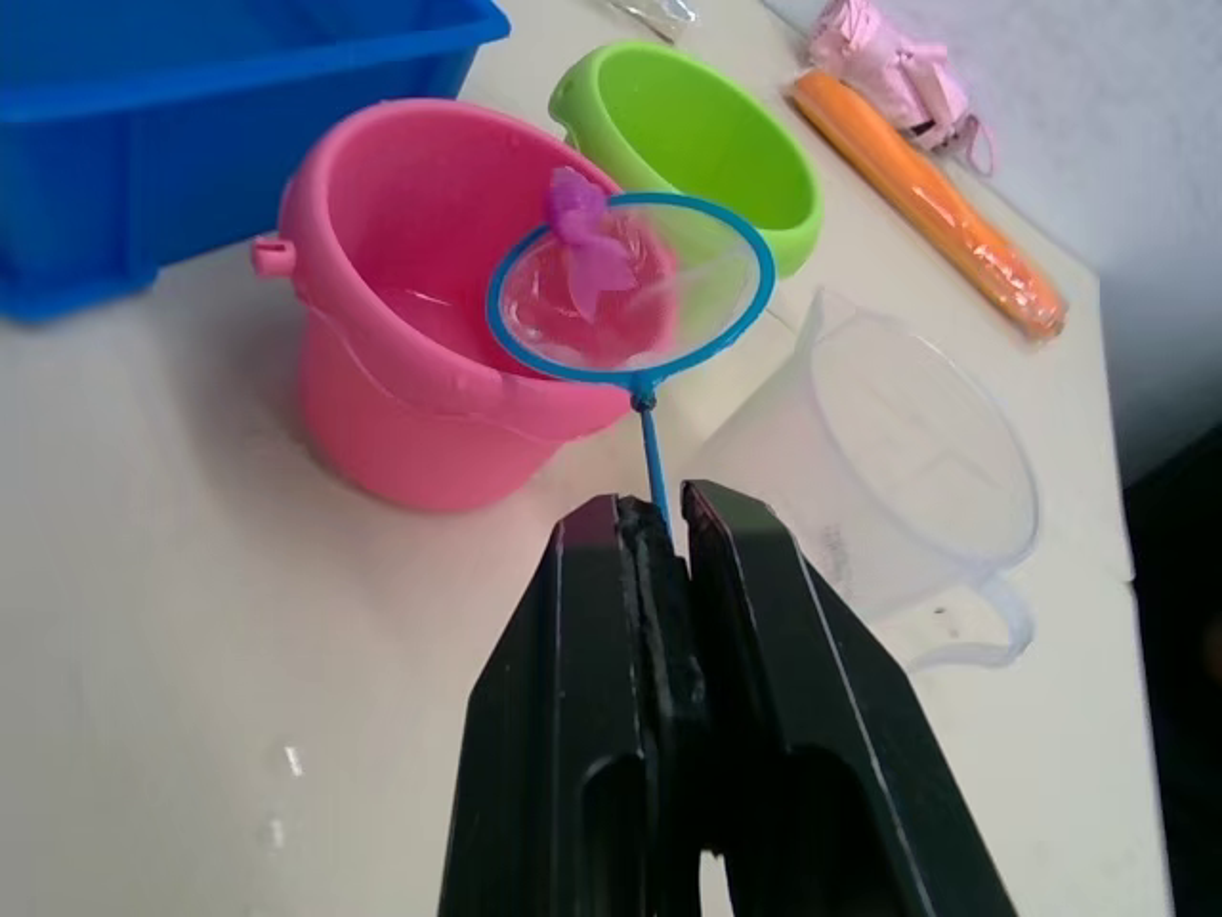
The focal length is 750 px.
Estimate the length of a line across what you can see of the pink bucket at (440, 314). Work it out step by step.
Real size ≈ 12.5 cm
Edges: (423, 101), (456, 510)
Size in pixels = √((456 − 423)² + (510 − 101)²) = 410 px
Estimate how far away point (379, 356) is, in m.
0.18
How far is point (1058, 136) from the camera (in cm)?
66.0
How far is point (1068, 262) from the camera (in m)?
0.72
